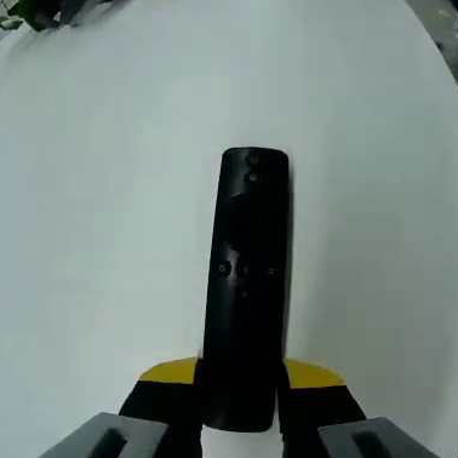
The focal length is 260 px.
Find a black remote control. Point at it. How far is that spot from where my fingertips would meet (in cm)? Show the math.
Where the fingertips would meet: pixel (238, 330), depth ≈ 12.4 cm
Black remote control: pixel (239, 368), depth ≈ 10.0 cm
Ahead = object depth - fingertip depth = 10.0 - 12.4 = -2.4 cm
Right of the fingertips ≈ 0.1 cm
Down from the fingertips ≈ 0.9 cm
Straight-line distance = √(ahead² + right² + down²) = √((-2.4)² + 0.1² + 0.9²) = 2.6 cm
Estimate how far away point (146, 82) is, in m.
0.17
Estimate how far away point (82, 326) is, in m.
0.13
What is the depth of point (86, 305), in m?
0.13
